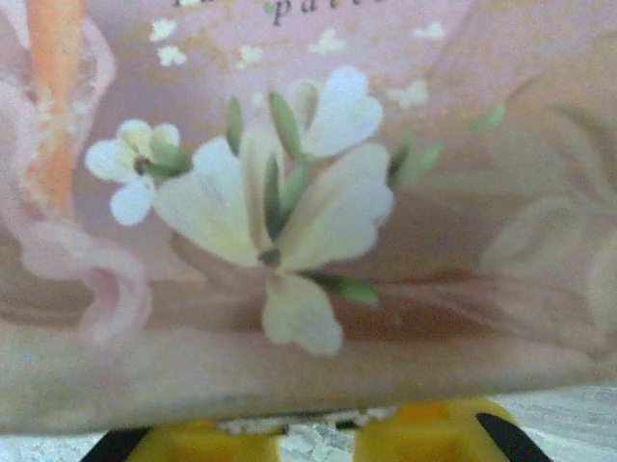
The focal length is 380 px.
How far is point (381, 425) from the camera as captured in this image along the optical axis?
0.061 metres

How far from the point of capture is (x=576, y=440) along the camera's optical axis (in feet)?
0.360

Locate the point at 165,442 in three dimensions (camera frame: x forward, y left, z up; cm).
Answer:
(5.8, 2.2, -3.3)

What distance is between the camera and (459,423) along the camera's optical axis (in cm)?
6.1

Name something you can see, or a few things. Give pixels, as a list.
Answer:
- box lid (289, 192)

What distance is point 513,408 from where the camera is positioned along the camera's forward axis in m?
0.113

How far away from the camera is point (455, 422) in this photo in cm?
6.1

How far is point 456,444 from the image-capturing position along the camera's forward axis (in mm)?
58

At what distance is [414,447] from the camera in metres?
0.059

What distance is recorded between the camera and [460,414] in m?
0.063

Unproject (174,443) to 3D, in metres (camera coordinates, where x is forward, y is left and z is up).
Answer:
(0.059, 0.021, -0.033)
